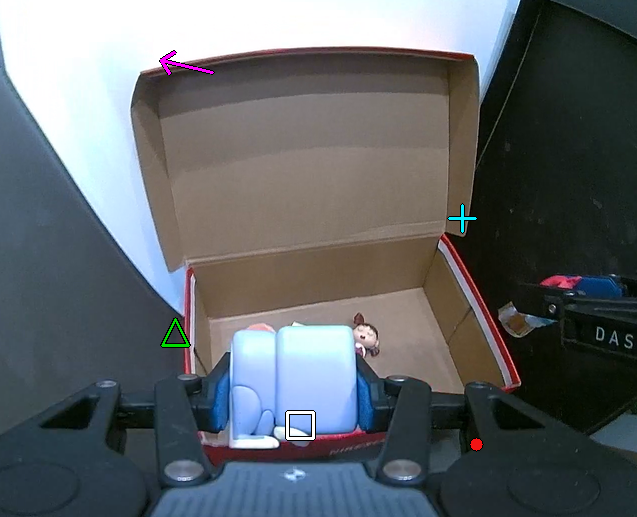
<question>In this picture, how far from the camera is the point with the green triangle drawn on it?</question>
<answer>16.6 inches</answer>
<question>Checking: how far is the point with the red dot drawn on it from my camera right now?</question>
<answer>2.7 inches</answer>
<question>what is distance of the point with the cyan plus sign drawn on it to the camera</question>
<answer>15.7 inches</answer>
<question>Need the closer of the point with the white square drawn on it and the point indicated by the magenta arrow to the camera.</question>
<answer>the point with the white square drawn on it</answer>
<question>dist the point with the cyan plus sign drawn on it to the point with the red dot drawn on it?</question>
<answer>14.4 inches</answer>
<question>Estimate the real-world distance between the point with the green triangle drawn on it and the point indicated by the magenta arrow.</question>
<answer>12.1 inches</answer>
